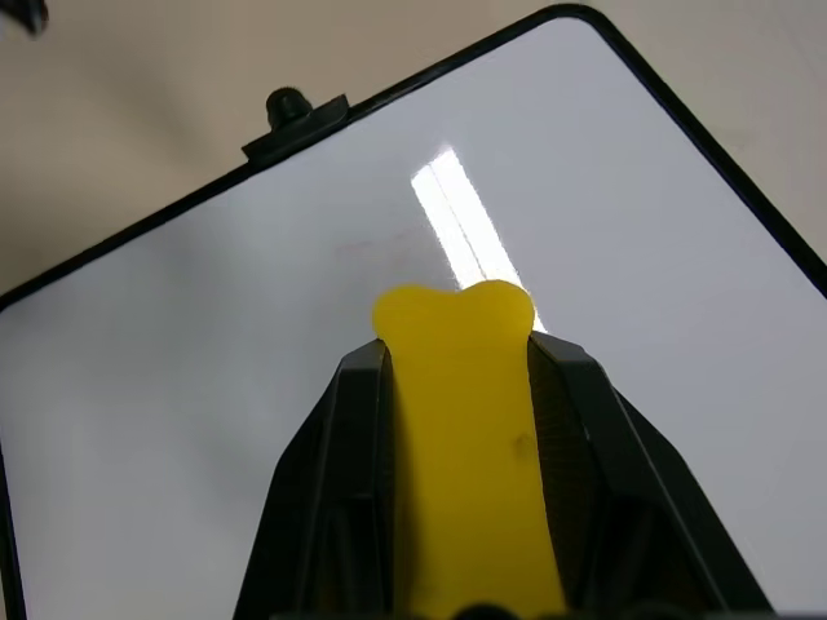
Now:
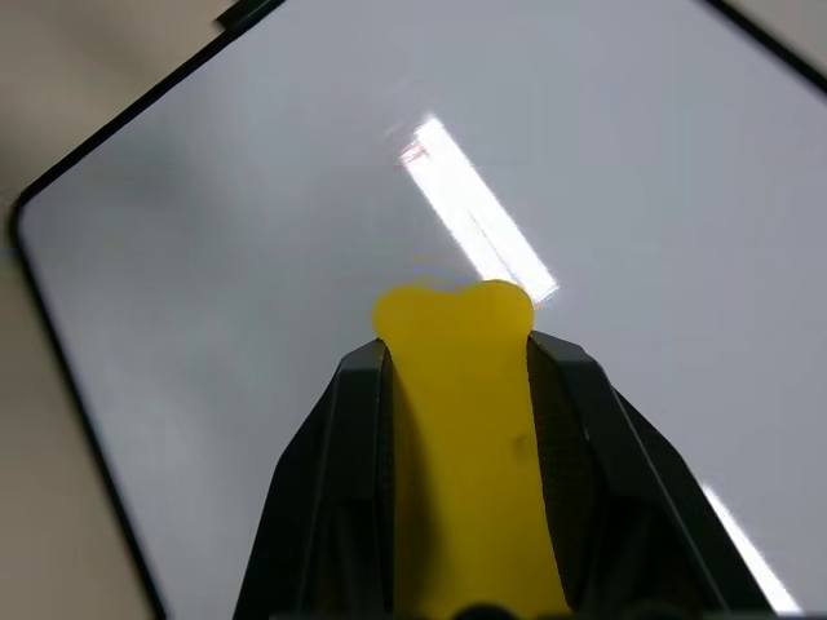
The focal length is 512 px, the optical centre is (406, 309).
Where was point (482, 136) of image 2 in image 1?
hidden
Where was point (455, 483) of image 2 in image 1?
moved
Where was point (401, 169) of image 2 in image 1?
hidden
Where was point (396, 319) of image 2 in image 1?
moved
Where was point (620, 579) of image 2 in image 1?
on the gripper
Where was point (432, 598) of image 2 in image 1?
moved
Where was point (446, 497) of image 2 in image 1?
moved
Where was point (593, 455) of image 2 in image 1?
on the gripper
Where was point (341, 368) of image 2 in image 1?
on the gripper
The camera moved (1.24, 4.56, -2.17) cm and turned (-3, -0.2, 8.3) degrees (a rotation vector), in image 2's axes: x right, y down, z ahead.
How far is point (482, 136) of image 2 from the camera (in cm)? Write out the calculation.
In image 1: hidden, so can't triangulate
Depth ≈ 13.8 cm
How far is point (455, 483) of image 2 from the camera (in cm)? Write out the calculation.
In image 1: it moved, so can't triangulate
Depth ≈ 8.8 cm
